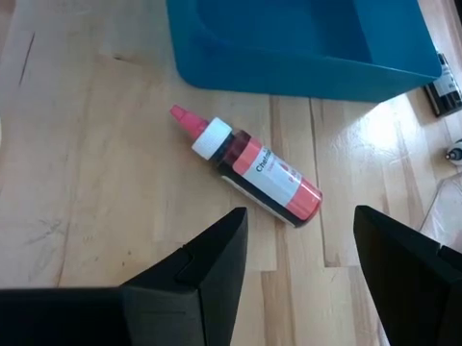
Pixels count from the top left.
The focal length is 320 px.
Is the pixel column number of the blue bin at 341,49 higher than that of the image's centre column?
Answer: yes
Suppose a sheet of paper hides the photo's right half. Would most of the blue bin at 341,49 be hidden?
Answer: yes
